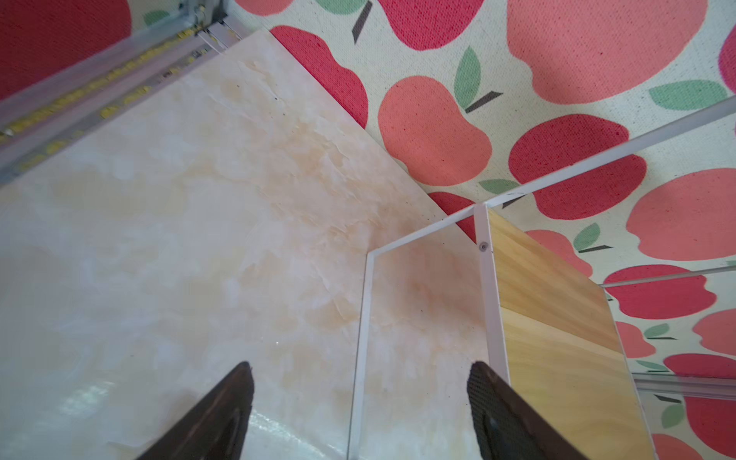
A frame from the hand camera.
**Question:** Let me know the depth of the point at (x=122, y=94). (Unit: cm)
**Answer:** about 22.8 cm

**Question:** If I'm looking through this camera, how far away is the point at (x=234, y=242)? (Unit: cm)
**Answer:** about 24.2 cm

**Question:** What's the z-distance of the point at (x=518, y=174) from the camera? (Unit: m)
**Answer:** about 0.399 m

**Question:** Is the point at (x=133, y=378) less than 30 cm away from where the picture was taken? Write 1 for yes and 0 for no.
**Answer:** 1

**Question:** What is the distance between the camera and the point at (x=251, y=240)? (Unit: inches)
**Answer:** about 9.9 in

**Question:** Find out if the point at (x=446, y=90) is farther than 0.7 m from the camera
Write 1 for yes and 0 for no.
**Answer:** 0

